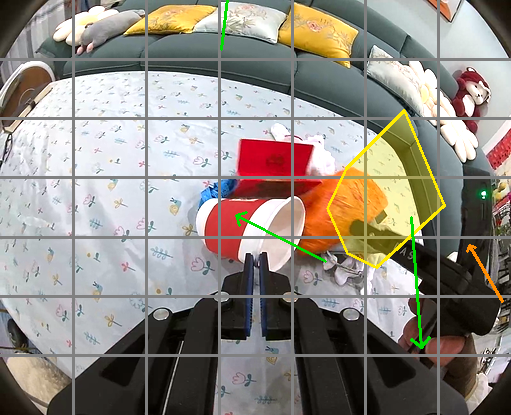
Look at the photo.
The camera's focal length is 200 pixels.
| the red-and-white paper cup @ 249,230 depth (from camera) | 13.9 cm. |
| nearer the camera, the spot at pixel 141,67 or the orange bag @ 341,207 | The orange bag @ 341,207. |
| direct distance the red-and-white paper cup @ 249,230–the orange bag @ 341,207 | 11.4 cm. |
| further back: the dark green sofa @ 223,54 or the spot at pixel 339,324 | The dark green sofa @ 223,54. |
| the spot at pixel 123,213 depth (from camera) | 19.1 cm. |
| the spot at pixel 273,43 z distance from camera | 67.5 cm. |
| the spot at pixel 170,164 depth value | 23.6 cm. |
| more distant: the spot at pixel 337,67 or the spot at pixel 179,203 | The spot at pixel 337,67. |
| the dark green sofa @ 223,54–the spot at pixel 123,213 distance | 74.6 cm. |
